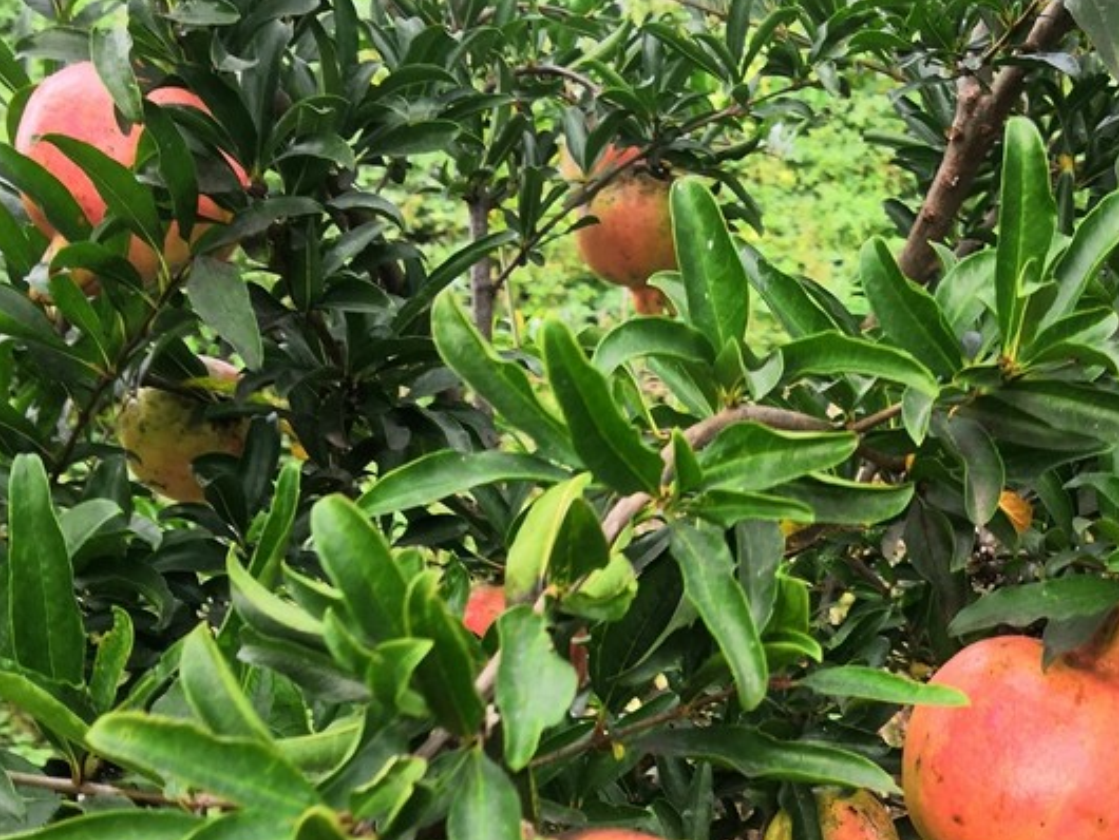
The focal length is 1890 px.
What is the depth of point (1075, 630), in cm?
62.7
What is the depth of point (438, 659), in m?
0.473
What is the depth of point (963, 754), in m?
0.622
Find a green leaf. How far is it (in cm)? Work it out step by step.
Position in the image: (1022, 228)
Opposite edges: (1008, 359), (1029, 121)
Size in pixels = √((1029 - 1008)² + (359 - 121)²) = 239 px
True size ≈ 7.7 cm
Distance from the camera = focal length × true size / size in pixels = 1890 × 7.7 / 239 = 60.9 cm
